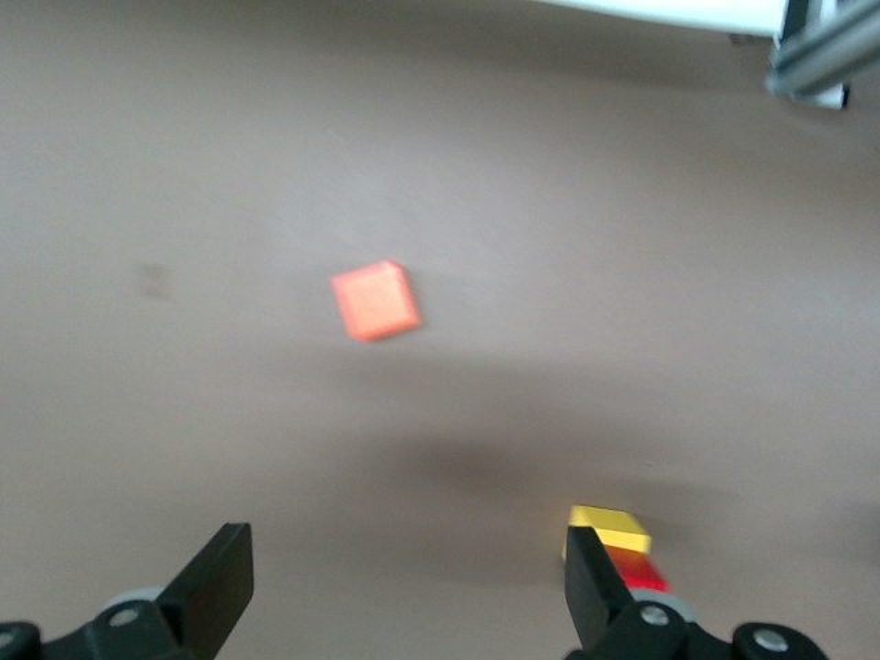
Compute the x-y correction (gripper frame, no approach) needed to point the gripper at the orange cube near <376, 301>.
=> left: 42 mm, up: 67 mm
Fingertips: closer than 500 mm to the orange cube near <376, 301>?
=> yes
